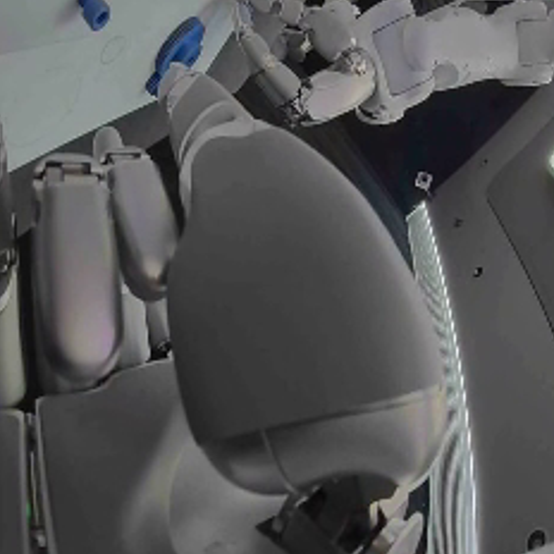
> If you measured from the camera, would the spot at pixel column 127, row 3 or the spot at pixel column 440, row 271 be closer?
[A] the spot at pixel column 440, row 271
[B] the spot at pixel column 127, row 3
[B] the spot at pixel column 127, row 3
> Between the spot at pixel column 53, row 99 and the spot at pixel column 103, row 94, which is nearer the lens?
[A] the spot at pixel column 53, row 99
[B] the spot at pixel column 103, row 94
[A] the spot at pixel column 53, row 99
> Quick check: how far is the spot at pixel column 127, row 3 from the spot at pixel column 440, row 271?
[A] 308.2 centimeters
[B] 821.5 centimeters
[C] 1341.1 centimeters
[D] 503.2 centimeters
[A] 308.2 centimeters
